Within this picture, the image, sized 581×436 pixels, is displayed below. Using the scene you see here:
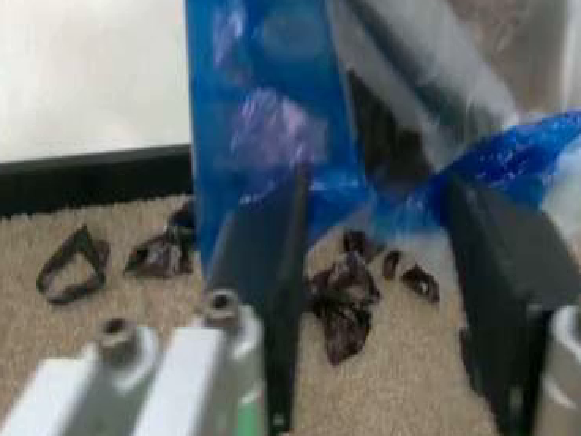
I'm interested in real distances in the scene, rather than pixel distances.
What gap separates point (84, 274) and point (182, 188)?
118 millimetres

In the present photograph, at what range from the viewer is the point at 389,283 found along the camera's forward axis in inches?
21.35

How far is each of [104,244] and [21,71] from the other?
0.458 feet

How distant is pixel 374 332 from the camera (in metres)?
0.51

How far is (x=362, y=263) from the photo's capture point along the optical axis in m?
0.55

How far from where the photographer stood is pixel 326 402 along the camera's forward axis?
1.520 ft

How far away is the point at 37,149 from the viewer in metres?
0.51

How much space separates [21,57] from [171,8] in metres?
0.13

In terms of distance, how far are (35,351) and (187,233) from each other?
0.16 m

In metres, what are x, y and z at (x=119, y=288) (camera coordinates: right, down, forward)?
(-0.160, 0.050, 0.501)

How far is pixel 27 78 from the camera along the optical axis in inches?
18.55

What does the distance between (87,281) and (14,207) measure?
0.10 meters

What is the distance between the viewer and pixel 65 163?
1.712 ft

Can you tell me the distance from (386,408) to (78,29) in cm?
37.0

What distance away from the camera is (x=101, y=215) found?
0.55m

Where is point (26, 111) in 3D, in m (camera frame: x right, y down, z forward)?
(-0.240, -0.073, 0.489)

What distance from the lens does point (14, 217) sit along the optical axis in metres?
0.53

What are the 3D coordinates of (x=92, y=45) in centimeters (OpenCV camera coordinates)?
(-17.4, -11.5, 46.9)
